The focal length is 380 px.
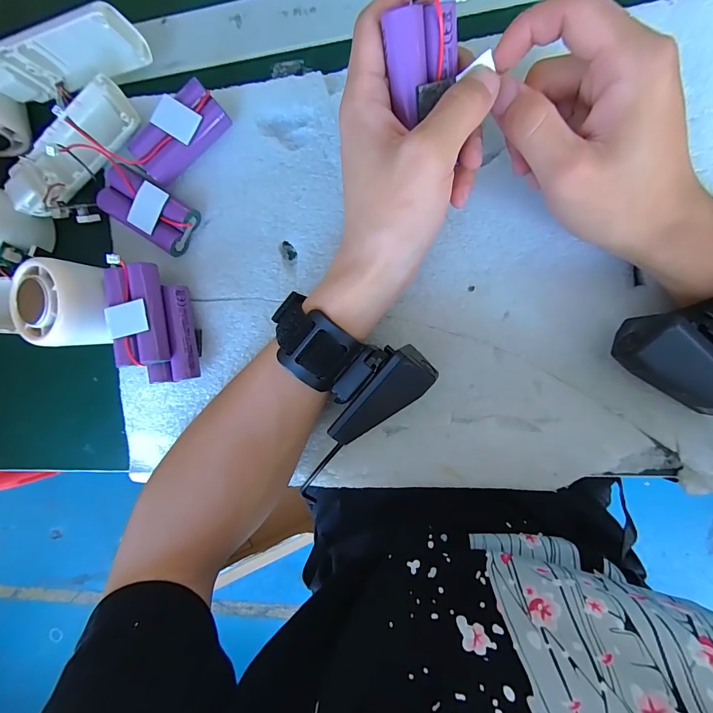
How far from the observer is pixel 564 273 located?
9.06 inches

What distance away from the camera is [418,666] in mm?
211

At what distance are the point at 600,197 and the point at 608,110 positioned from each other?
3.4 cm

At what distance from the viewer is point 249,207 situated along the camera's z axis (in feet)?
0.863

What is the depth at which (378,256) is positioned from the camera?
0.179 meters

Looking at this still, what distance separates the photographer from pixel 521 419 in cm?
23.6

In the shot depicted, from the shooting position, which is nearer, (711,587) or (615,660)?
(615,660)

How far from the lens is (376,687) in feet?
0.635

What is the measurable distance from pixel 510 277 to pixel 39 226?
1.142 feet

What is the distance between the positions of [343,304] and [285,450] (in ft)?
0.318

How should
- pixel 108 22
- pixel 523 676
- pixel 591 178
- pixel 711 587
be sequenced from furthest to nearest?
pixel 711 587, pixel 108 22, pixel 523 676, pixel 591 178

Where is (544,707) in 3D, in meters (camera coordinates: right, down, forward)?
(0.093, 0.174, 0.186)

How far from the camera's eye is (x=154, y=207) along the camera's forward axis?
25.3 centimetres

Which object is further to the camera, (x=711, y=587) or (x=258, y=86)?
(x=711, y=587)

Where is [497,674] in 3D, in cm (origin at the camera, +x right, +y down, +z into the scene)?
(7.7, 17.3, 20.5)

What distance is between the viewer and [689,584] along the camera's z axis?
91.4 cm

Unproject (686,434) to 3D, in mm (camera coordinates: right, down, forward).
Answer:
(198, 47, 225)

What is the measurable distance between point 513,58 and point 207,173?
7.93 inches

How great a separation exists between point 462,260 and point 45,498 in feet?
5.252

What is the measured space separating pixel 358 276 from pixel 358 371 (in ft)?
0.187

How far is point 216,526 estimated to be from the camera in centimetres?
21.8

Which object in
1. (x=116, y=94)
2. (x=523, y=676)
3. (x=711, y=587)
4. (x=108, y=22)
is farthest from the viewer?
(x=711, y=587)

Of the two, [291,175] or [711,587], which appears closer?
[291,175]
